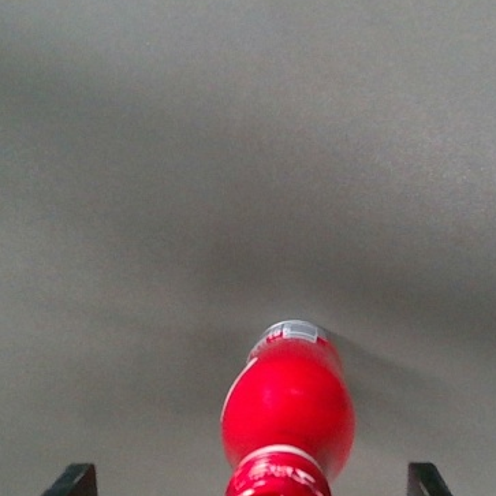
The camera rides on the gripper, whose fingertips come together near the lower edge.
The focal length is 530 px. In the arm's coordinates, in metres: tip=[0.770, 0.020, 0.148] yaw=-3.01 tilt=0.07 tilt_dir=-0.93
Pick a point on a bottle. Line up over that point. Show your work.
Bottle: at (287, 413)
Where the gripper would land: (246, 472)
Gap right in the image ≈ 0.012 m
Gap up in the image ≈ 0.014 m
Image right, in the arm's axes = (cos(yaw), sin(yaw)) = (cos(-3.01), sin(-3.01)) = (-0.991, -0.131)
Image up, in the arm's axes = (-sin(yaw), cos(yaw)) = (0.131, -0.991)
Move = gap right × image right + gap up × image up = 0.012 × (-0.991, -0.131) + 0.014 × (0.131, -0.991) = (-0.010, -0.015) m
Goal = tip + move = (0.770, 0.020) + (-0.010, -0.015) = (0.760, 0.005) m
Distance to move = √((-0.010)² + (-0.015)²) = 0.018 m
Lined up before the move (within 0.02 m)? 0.018 < 0.02, so yes
